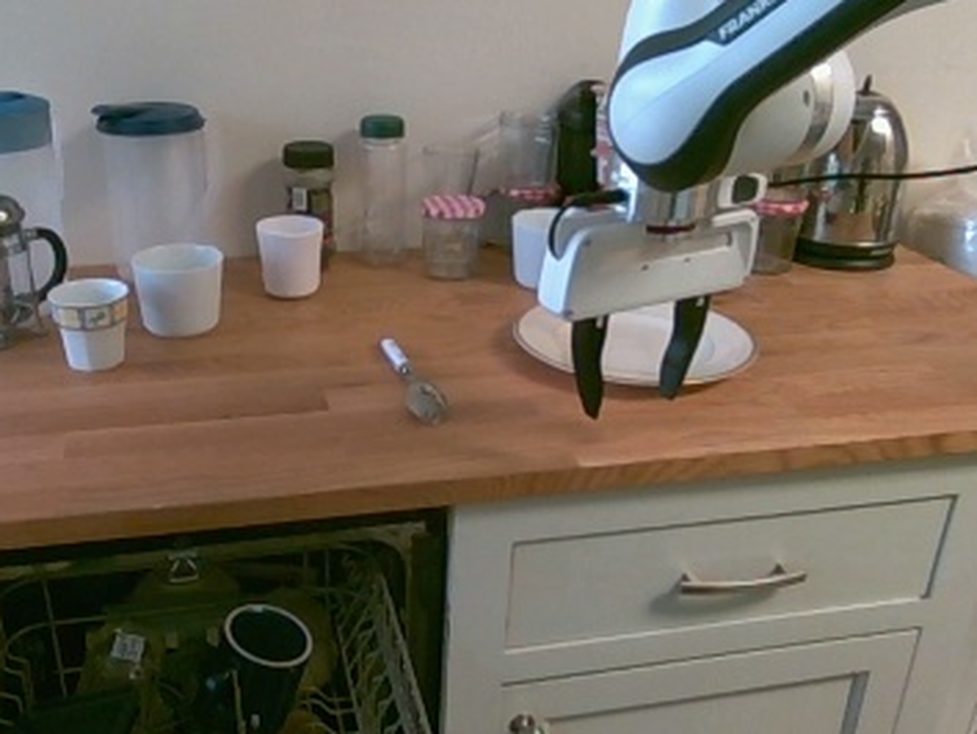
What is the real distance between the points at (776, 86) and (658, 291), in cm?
25.9
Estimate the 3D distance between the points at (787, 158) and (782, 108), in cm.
4.6
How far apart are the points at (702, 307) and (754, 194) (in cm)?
10.4
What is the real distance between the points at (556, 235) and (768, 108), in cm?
18.6
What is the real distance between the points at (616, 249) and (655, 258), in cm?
4.2
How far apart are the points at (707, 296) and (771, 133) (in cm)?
23.5
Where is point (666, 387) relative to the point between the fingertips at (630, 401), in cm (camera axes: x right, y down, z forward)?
3.5, -1.2, 1.6
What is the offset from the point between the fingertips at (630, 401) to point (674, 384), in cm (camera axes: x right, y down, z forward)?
4.0, -1.4, 0.6
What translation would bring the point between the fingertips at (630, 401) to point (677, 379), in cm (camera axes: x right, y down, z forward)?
4.1, -1.9, 0.2
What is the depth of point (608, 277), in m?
0.859
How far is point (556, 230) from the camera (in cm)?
83.6
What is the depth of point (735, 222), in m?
0.887
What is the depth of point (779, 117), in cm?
70.9
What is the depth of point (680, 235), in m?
0.858
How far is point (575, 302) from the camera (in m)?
0.852
